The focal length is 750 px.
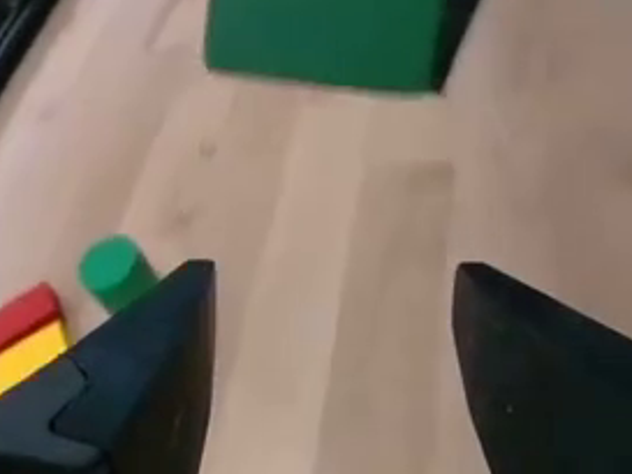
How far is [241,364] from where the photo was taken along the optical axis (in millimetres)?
354

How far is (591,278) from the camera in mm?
331

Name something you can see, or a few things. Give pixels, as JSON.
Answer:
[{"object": "green block", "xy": [325, 19]}]

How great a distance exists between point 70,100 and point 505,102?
0.997 feet

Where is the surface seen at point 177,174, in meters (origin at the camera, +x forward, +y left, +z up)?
(0.445, 0.084, 0.038)

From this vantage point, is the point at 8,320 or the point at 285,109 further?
the point at 285,109

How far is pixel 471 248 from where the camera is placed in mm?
358

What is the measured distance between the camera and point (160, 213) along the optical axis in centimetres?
42.9

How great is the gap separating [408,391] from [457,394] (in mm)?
20

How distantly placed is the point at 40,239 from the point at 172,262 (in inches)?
3.84

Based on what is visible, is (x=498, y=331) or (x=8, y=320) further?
(x=8, y=320)

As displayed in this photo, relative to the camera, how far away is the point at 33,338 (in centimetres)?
37.9

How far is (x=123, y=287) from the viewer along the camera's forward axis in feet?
1.080

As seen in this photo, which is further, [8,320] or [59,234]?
[59,234]

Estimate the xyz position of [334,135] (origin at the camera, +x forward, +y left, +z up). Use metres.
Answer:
(0.429, -0.010, 0.059)

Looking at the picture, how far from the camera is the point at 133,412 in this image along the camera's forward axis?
0.215ft

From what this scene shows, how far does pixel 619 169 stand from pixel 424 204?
0.301ft

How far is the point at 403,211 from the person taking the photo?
381 mm
